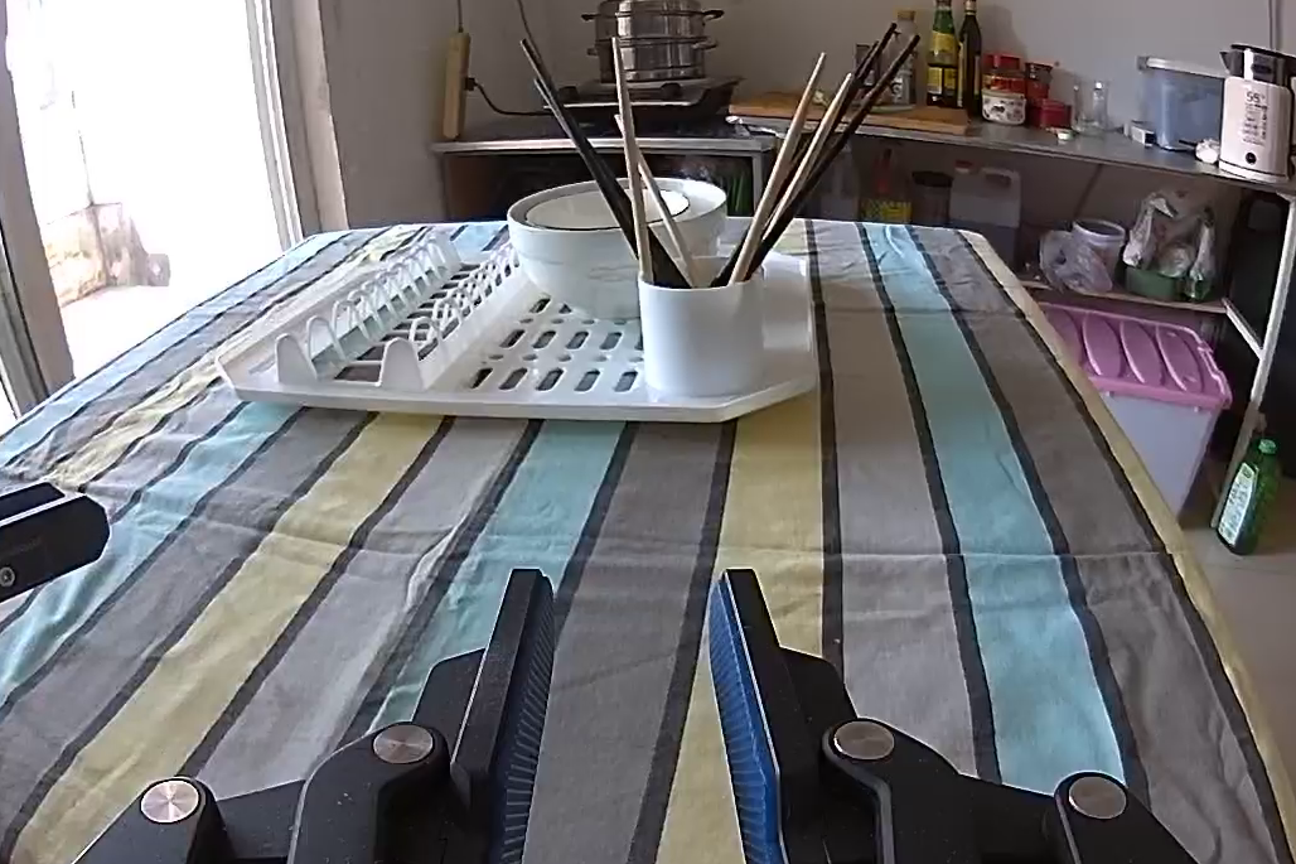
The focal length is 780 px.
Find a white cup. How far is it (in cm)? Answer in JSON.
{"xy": [704, 336], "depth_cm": 40.2}
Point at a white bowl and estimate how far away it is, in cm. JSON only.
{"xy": [570, 245], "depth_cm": 48.7}
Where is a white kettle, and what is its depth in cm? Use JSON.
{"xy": [1257, 125], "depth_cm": 94.7}
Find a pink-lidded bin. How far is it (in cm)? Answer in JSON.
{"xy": [1159, 376], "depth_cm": 121.5}
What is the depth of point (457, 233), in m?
0.796
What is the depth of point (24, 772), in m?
0.198
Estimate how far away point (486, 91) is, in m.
1.705
